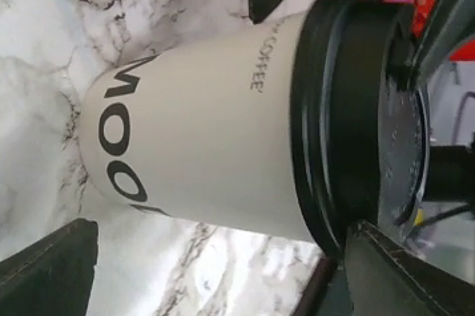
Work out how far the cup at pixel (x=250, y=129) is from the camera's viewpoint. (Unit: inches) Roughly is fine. 6 inches
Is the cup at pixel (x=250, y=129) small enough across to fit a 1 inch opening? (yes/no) no
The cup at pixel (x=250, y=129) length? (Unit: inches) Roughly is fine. 5 inches
